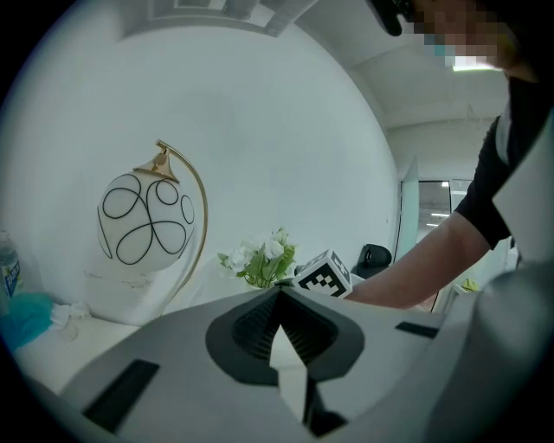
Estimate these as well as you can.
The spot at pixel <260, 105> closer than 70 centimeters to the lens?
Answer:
Yep
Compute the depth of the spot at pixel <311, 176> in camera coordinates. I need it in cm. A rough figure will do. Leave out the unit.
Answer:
46
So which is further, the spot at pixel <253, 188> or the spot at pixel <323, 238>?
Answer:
spot at pixel <323, 238>
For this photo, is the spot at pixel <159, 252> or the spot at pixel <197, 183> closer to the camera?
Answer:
spot at pixel <159, 252>
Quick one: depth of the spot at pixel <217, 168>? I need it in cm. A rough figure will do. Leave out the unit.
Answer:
28
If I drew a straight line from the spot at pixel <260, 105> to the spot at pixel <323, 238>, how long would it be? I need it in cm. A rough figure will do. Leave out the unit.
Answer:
54
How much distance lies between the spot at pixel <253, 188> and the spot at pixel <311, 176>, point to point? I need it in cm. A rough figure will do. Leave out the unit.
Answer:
24
